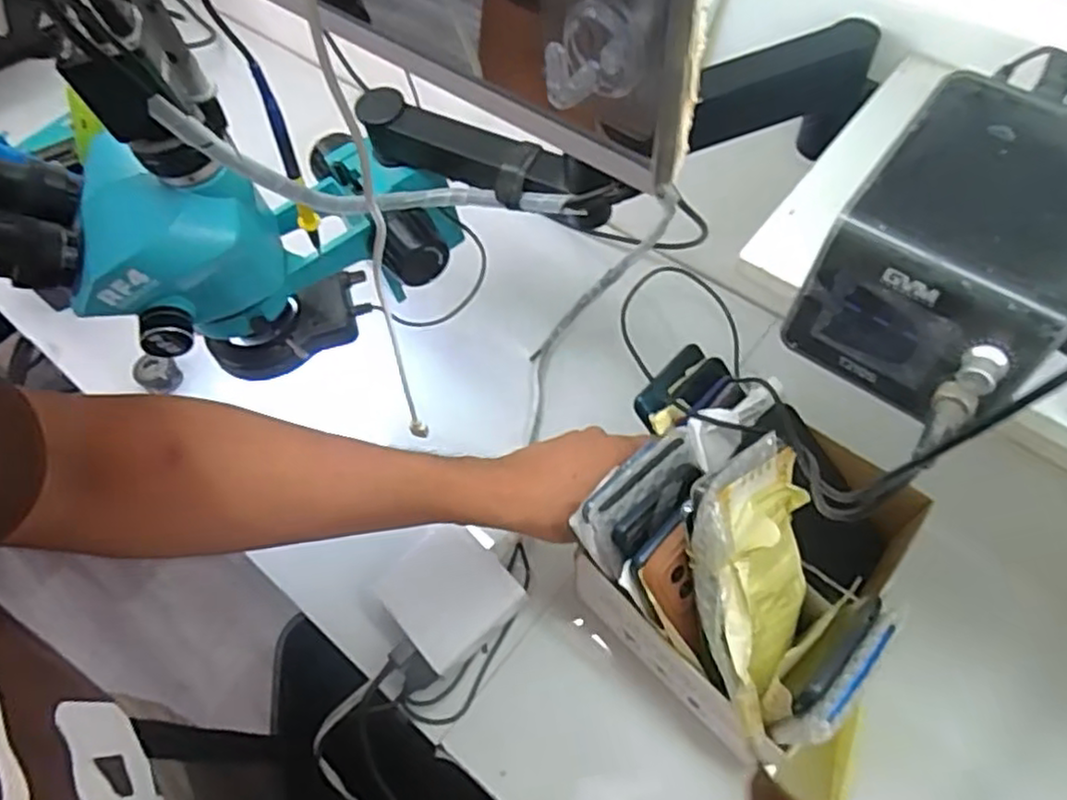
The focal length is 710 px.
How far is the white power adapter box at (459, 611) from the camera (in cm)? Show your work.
Opposite edges: (402, 638), (495, 553)
Real size ≈ 9.8 cm
Size in the image = √((495 − 402)² + (638 − 553)²) = 126 px
Distance = focal length × real size ÷ size in the image = 710 × 9.8 ÷ 126 = 55.2 cm
